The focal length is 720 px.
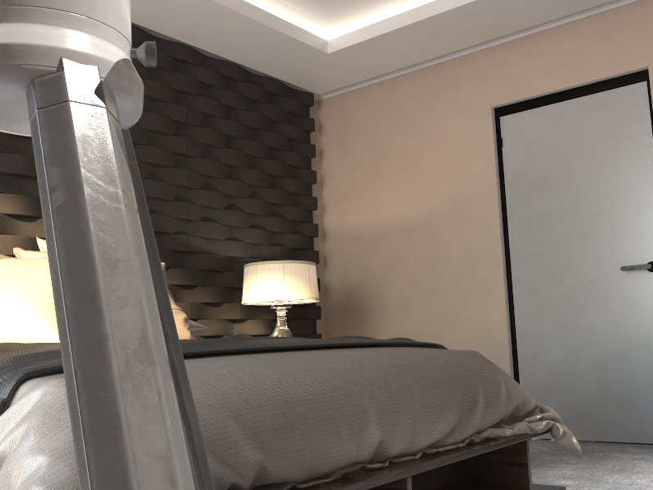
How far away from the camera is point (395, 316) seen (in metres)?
4.98

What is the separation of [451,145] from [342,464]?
130 inches

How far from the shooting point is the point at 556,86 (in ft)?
14.2

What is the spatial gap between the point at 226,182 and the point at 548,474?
8.62 ft

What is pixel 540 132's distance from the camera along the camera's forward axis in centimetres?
443

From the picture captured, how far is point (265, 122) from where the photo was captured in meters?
5.02

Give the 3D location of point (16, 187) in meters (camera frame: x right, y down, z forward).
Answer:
(-1.51, -0.28, 3.64)

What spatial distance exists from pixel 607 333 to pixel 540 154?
116 cm

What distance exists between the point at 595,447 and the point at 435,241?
5.41 feet

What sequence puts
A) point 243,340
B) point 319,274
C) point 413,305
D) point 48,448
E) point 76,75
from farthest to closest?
point 319,274
point 413,305
point 243,340
point 48,448
point 76,75

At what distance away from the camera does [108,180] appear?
1.10ft

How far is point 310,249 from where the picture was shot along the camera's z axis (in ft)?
17.3

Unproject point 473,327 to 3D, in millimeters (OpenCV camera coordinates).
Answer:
(938, 528, 4578)

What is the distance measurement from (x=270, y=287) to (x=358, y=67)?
1766mm

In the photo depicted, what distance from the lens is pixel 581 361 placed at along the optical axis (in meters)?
4.15

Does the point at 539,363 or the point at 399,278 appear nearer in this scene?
the point at 539,363

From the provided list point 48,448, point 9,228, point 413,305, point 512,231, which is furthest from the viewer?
point 413,305

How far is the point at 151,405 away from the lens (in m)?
0.29

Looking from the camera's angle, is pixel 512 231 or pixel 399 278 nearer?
pixel 512 231

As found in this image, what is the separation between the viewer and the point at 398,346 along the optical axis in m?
2.63

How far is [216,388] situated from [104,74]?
136cm

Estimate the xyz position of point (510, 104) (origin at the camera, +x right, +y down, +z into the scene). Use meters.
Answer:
(1.18, -0.91, 4.57)

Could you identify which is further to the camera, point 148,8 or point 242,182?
point 242,182
